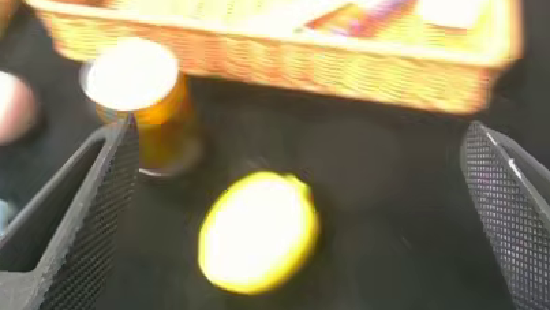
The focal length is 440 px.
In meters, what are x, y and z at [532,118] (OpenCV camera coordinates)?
(0.216, -0.031, 0.373)

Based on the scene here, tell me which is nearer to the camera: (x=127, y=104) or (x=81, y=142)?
(x=127, y=104)

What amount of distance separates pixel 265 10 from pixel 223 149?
0.525ft

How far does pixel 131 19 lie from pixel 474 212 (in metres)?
0.307

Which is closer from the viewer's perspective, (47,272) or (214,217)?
(47,272)

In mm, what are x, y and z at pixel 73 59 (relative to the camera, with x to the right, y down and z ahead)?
(-196, -93, 425)

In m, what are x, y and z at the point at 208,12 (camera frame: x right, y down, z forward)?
(-0.067, -0.142, 0.443)

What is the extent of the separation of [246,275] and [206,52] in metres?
0.195

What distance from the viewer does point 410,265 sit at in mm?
319

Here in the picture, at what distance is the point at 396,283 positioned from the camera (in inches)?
12.35

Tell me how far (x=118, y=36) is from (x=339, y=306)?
0.938 ft

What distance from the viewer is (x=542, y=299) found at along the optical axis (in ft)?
0.292

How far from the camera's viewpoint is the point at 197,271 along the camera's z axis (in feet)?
1.059

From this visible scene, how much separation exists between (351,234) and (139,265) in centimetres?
15.9

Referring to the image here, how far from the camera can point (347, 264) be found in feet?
1.055

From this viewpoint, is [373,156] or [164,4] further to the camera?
[164,4]

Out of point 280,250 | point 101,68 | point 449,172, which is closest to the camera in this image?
point 280,250

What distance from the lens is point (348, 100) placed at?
0.390m

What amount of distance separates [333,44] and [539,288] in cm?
27.1

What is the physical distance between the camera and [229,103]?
393 mm

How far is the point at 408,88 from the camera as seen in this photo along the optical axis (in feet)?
1.211

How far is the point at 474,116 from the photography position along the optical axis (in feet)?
1.233

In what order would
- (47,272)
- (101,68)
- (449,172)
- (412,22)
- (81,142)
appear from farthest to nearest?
(412,22) > (81,142) > (449,172) > (101,68) > (47,272)
